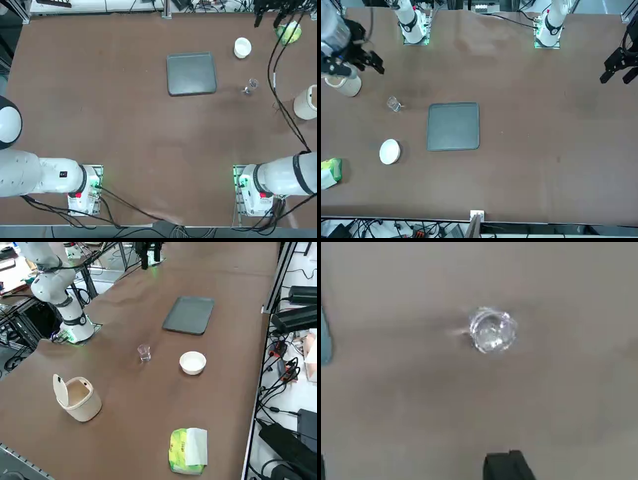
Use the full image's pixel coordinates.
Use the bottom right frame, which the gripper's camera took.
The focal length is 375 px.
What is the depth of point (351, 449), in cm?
60.1
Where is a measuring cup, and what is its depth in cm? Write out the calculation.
Position in the image: (491, 331)
Edges: (475, 313), (508, 347)
Apparent size = √((508 − 475)² + (347 − 313)²) = 47 px
Physical size ≈ 7.6 cm
Distance = focal length × physical size ÷ apparent size = 375 × 7.6 ÷ 47 = 60.6 cm
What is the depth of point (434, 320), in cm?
56.5
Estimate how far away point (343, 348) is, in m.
0.562
